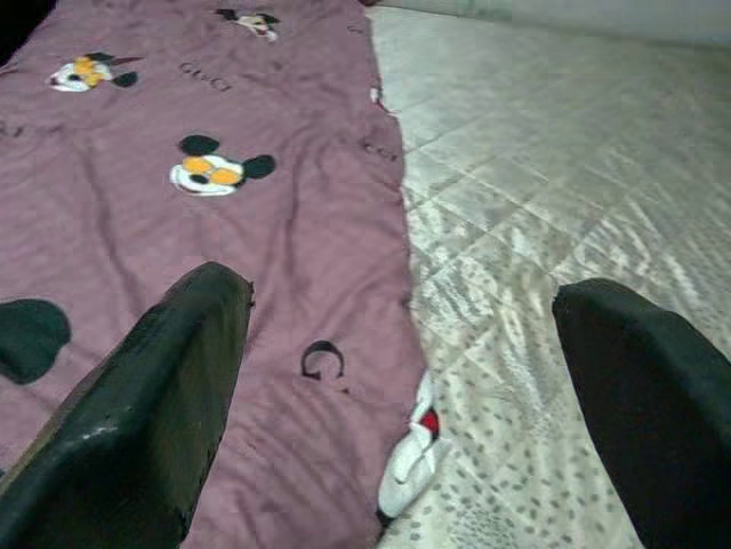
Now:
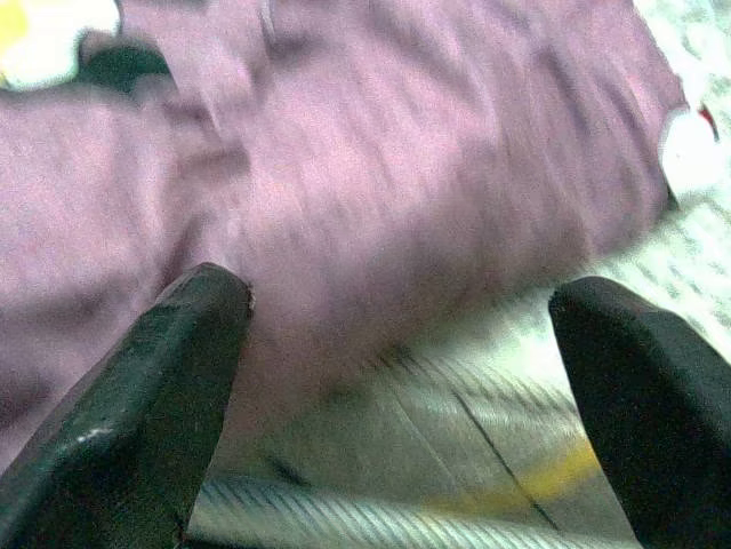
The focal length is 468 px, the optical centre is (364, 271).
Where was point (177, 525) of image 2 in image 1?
on the gripper
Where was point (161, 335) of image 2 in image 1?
on the gripper
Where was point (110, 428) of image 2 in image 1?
on the gripper
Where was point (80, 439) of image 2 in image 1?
on the gripper
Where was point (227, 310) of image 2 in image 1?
on the gripper
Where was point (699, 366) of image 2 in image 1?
on the gripper
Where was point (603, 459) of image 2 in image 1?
on the gripper
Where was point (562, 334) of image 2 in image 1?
on the gripper
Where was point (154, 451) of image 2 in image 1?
on the gripper
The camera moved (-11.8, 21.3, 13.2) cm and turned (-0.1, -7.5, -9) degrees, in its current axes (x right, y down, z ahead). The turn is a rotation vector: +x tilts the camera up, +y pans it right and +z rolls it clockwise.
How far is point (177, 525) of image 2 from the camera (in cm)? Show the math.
Same point in image 1: it moves with the camera, so can't triangulate
Estimated depth: about 7.2 cm
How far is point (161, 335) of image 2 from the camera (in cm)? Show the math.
Same point in image 1: it moves with the camera, so can't triangulate
Estimated depth: about 6.8 cm
